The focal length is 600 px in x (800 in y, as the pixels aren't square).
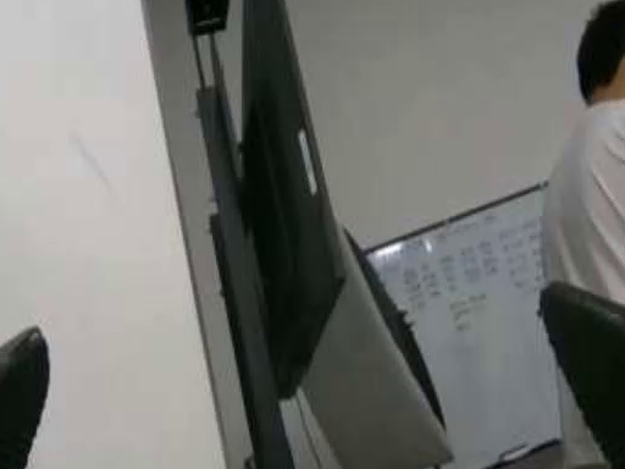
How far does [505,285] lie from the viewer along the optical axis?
10.023ft

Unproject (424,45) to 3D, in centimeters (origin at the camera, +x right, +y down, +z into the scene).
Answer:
(58.6, -75.1, 329.7)

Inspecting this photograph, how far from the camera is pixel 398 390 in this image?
6.272 feet

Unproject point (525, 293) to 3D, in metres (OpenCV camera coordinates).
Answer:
(1.042, 0.225, 3.062)

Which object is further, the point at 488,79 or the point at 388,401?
the point at 488,79

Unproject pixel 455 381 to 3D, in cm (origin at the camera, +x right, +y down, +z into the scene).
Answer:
(68.9, 54.1, 296.1)

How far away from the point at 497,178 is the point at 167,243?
8.468 feet

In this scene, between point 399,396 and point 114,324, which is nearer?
point 114,324

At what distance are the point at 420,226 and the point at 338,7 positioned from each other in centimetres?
99.3

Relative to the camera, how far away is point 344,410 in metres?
2.095

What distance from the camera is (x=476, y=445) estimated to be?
2923mm

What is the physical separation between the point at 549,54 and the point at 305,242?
283.1 centimetres

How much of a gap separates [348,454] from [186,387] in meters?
1.409

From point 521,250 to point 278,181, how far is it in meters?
2.339

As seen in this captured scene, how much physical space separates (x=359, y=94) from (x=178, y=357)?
2.454 metres

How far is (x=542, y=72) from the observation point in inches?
131.79

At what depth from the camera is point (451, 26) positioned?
334.1cm

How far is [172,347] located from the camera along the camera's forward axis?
892mm

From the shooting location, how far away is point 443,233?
308.2cm

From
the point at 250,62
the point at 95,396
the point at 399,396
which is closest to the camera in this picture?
the point at 95,396

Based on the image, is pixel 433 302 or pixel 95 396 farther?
pixel 433 302

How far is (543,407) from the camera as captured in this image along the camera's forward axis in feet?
9.735

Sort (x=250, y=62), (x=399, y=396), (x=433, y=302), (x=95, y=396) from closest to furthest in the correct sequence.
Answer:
(x=95, y=396) < (x=250, y=62) < (x=399, y=396) < (x=433, y=302)
